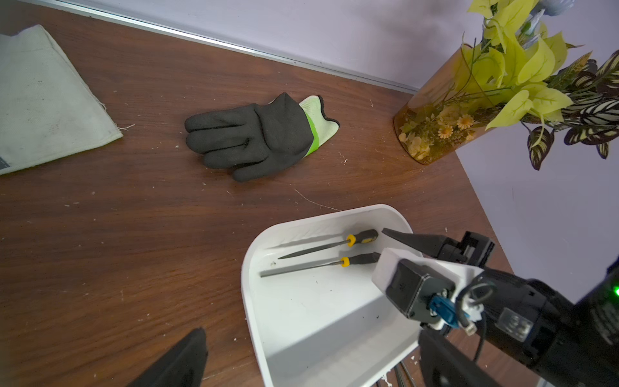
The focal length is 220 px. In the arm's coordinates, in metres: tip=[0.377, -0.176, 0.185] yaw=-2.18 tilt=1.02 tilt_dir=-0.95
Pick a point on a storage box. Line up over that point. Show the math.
Storage box: at (247, 294)
Going straight down, the gripper lands at: (251, 330)
Gap right in the image ≈ -0.006 m
Gap up in the image ≈ 0.025 m
Image right, in the arm's axes = (cos(yaw), sin(yaw)) = (cos(-2.18), sin(-2.18)) = (-0.572, -0.820)
Image up, in the arm's axes = (-sin(yaw), cos(yaw)) = (0.820, -0.572)
Move = gap right * image right + gap up * image up = -0.006 * (-0.572, -0.820) + 0.025 * (0.820, -0.572) = (0.024, -0.009) m
New position = tip + move = (0.377, -0.176) + (0.024, -0.009) = (0.401, -0.185) m
Length of the move = sqrt(0.024^2 + (-0.009)^2) = 0.026 m
Lined up before moving (within 0.02 m)? 0.026 >= 0.02, so no
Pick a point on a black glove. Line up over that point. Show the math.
Black glove: at (254, 137)
Going straight down, the gripper lands at: (251, 330)
Gap right in the image ≈ -0.011 m
Gap up in the image ≈ 0.215 m
Image right, in the arm's axes = (cos(yaw), sin(yaw)) = (cos(-2.18), sin(-2.18)) = (-0.572, -0.820)
Image up, in the arm's axes = (-sin(yaw), cos(yaw)) = (0.820, -0.572)
Move = gap right * image right + gap up * image up = -0.011 * (-0.572, -0.820) + 0.215 * (0.820, -0.572) = (0.183, -0.114) m
New position = tip + move = (0.377, -0.176) + (0.183, -0.114) = (0.560, -0.290) m
Length of the move = sqrt(0.183^2 + (-0.114)^2) = 0.216 m
Lined up before moving (within 0.02 m)? 0.216 >= 0.02, so no
